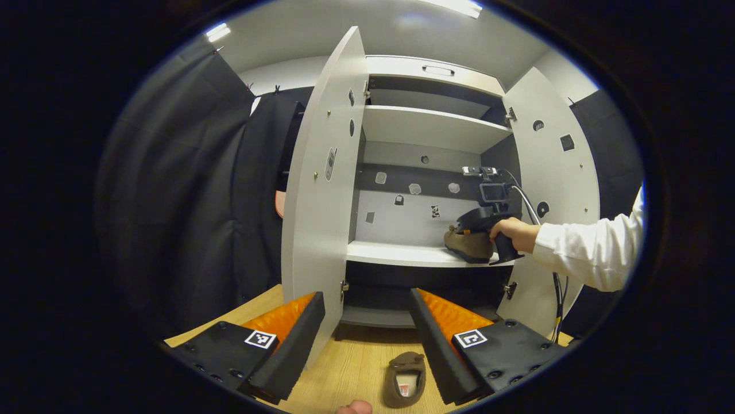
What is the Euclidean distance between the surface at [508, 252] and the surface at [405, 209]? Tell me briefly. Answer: They're about 509 mm apart.
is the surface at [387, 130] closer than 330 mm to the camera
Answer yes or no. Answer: No
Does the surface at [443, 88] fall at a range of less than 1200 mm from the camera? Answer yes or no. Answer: Yes
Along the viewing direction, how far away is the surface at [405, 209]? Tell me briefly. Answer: Maybe 767 mm.
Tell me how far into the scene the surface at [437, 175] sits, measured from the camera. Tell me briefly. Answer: I'd say 746 mm.
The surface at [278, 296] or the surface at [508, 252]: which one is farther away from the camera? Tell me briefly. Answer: the surface at [278, 296]
